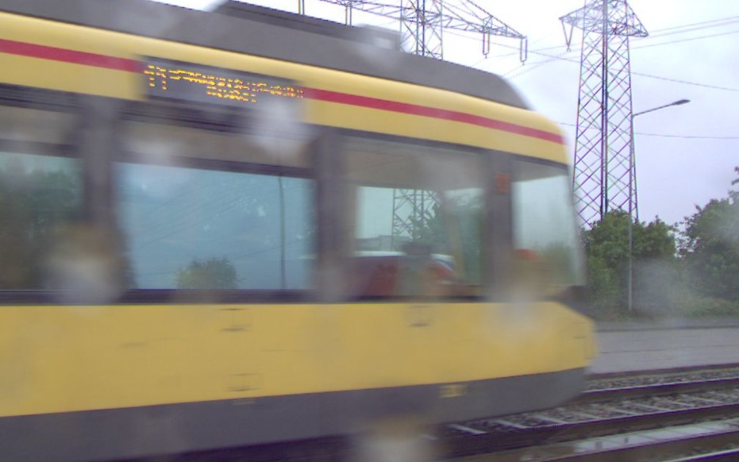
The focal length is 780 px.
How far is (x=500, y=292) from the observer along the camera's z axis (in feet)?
22.8

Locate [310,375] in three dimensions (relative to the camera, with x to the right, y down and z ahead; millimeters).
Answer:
(-440, 1026, 5741)

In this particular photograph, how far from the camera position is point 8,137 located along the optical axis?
21.6 ft

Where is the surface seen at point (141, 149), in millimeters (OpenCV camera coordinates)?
(-2198, -758, 7344)

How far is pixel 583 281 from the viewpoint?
7.80 metres

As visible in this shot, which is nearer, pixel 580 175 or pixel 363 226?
pixel 363 226

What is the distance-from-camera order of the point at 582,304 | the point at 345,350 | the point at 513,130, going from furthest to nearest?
1. the point at 582,304
2. the point at 513,130
3. the point at 345,350

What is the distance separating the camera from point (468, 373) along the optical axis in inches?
263

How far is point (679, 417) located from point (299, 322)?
18.7ft

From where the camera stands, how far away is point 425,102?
662 centimetres

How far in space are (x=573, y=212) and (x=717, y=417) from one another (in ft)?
9.42

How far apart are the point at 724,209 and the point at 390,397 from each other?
40.3 meters

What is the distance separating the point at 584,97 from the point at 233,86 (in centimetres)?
434

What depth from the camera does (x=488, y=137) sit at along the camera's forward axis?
7.02m

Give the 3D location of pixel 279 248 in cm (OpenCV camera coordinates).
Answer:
(-66, 12, 562)

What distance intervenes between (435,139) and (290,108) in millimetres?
1412

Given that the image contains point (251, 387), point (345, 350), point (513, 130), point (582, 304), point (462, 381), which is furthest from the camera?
point (582, 304)

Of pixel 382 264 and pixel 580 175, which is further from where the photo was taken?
pixel 580 175

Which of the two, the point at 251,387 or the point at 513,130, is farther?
the point at 513,130

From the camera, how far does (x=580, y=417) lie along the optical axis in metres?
8.42

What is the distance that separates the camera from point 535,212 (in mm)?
7151

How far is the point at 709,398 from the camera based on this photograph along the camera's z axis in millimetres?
11251

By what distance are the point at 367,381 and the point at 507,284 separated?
1722 mm
